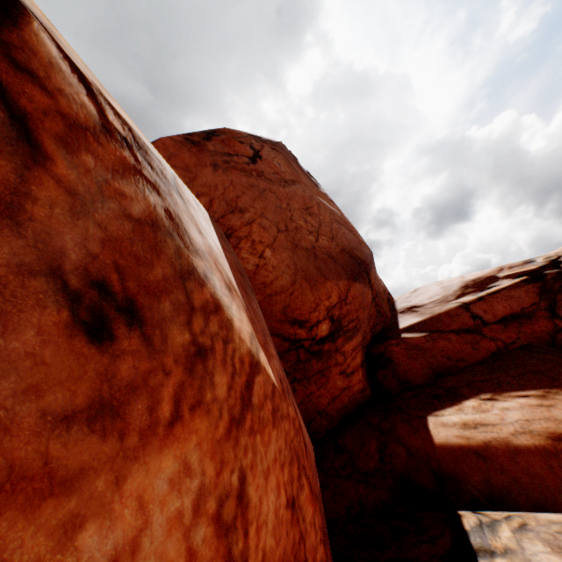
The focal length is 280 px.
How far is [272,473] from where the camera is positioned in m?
2.69

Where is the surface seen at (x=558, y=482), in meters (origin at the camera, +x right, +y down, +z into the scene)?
(5.58, 4.06, 5.66)

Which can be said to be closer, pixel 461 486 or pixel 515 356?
pixel 461 486

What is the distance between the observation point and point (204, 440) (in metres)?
1.88

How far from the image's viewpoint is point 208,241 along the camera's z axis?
333 cm

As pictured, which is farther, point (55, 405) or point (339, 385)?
point (339, 385)

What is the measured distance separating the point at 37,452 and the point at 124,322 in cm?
62

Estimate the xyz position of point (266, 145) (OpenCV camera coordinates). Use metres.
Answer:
(-0.62, -5.79, 11.98)

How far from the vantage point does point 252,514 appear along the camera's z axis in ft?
7.28

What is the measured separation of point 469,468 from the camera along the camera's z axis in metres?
6.34

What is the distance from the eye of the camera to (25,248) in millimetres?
1129

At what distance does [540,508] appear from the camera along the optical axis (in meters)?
5.45

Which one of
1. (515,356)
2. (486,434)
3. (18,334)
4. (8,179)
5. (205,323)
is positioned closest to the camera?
(18,334)

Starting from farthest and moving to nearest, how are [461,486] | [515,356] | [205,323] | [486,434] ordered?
1. [515,356]
2. [486,434]
3. [461,486]
4. [205,323]

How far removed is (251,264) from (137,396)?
20.8ft

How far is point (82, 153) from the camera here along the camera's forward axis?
1481mm

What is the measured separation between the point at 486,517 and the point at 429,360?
522 centimetres

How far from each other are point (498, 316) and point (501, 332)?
0.66 metres

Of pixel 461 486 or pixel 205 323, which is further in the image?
pixel 461 486

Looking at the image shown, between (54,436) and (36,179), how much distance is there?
1.07 meters

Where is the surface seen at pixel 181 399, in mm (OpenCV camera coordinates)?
(-625, 746, 1763)

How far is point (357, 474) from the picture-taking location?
725 centimetres

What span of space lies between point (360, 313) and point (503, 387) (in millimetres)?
4500
